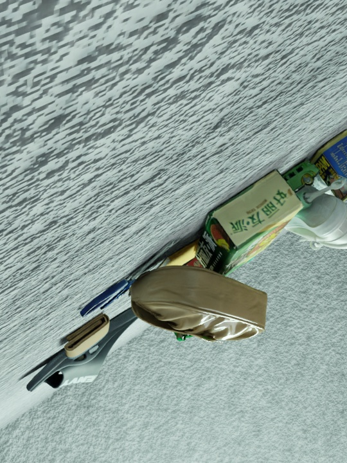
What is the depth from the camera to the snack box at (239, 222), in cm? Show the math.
Edges: (189, 265), (295, 194)
Physical size across the line of sight ~ 18.6 cm
Apparent size = sqrt((295 - 189)**2 + (265 - 194)**2) = 128 px
Focal length ~ 590 px
Depth = focal length * physical size / apparent size = 590 * 18.6 / 128 = 85.7 cm
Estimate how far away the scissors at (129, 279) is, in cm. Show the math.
Edges: (80, 316), (179, 241)
Physical size across the line of sight ~ 16.7 cm
Apparent size = sqrt((179 - 80)**2 + (316 - 241)**2) = 124 px
Depth = focal length * physical size / apparent size = 590 * 16.7 / 124 = 79.5 cm
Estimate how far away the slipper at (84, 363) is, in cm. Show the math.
Edges: (27, 387), (137, 318)
Physical size across the line of sight ~ 26.3 cm
Apparent size = sqrt((137 - 27)**2 + (387 - 318)**2) = 130 px
Depth = focal length * physical size / apparent size = 590 * 26.3 / 130 = 119.4 cm
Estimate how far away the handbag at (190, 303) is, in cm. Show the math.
Edges: (131, 286), (266, 318)
Physical size across the line of sight ~ 20.3 cm
Apparent size = sqrt((266 - 131)**2 + (318 - 286)**2) = 139 px
Depth = focal length * physical size / apparent size = 590 * 20.3 / 139 = 86.2 cm
